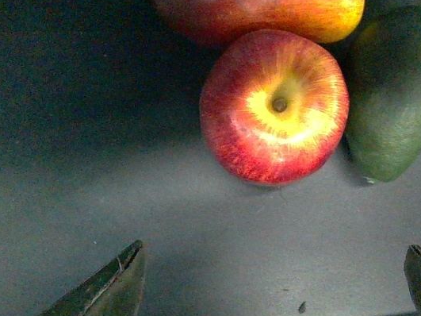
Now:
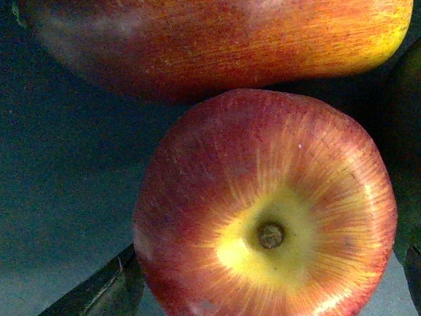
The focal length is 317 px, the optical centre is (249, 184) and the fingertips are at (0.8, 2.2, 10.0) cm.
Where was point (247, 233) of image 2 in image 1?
[267, 101]
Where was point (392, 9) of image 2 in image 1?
[350, 0]
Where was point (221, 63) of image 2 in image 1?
[259, 18]
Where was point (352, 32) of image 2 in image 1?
[329, 9]
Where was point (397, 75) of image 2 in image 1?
[355, 45]
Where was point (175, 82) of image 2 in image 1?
[232, 27]
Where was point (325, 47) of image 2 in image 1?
[315, 16]
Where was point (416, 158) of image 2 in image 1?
[365, 84]
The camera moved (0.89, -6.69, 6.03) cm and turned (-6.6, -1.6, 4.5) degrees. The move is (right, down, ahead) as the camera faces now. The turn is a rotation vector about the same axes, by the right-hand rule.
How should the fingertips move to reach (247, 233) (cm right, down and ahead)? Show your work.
Match in image 1: (267, 101)
Lens distortion: small
Without the rotation = (267, 101) rotated by (6.6, 1.6, -4.5) degrees = (268, 59)
Shift in y = 59 − 233 = -174 px
Pixels from centre = 59 − 184 = -125 px
Depth = (focal length × move down − pixels from centre × move ahead) / shift = (317 × (-6.69) − (-125) × 6.03) / (-174) = (-2120.73 − (-753.75)) / (-174) = -1366.98 / (-174) = 7.9 cm
Right of the camera = (x − centre x) × depth / focal length = (247 − 249) × 7.9 / 317 = 0.0 cm
Down from the camera = (y − centre y) × depth / focal length = (233 − 184) × 7.9 / 317 = 1.2 cm
Offset = (right, down, depth) − fingertips = (0.0, 1.2, 7.9) − (0.8, 2.2, 10.0) = (-0.8, -1.0, -2.1) cm
Between the fingers? no
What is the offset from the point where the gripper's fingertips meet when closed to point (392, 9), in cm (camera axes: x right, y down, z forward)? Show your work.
Match in image 1: (350, 0)
Lens distortion: small
Without the rotation = (350, 0) rotated by (6.6, 1.6, -4.5) degrees = (351, -63)
Shift in y = -63 − 9 = -72 px
Pixels from centre = -63 − 184 = -247 px
Depth = (focal length × move down − pixels from centre × move ahead) / shift = (317 × (-6.69) − (-247) × 6.03) / (-72) = (-2120.73 − (-1489.41)) / (-72) = -631.32 / (-72) = 8.8 cm
Right of the camera = (x − centre x) × depth / focal length = (392 − 249) × 8.8 / 317 = 4.0 cm
Down from the camera = (y − centre y) × depth / focal length = (9 − 184) × 8.8 / 317 = -4.9 cm
Offset = (right, down, depth) − fingertips = (4.0, -4.9, 8.8) − (0.8, 2.2, 10.0) = (3.2, -7.1, -1.2) cm
Between the fingers? no
